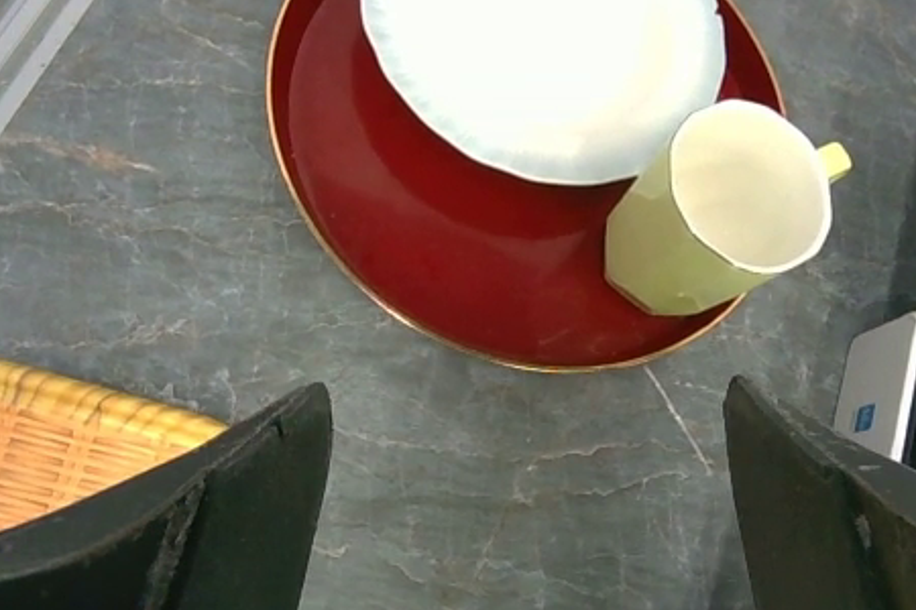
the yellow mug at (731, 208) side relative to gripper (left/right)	right
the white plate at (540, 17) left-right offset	right: 0.4 cm
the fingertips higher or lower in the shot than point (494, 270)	lower
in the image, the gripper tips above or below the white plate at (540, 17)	below
